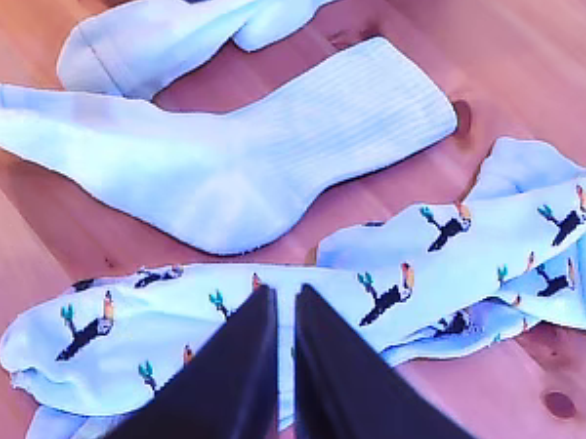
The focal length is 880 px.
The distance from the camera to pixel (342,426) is 9.2 cm.
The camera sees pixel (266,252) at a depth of 41.2 cm.
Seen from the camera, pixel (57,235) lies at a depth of 40.1 cm.
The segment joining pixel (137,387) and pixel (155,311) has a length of 3.0 cm.
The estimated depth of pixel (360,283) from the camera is 37.0 cm.
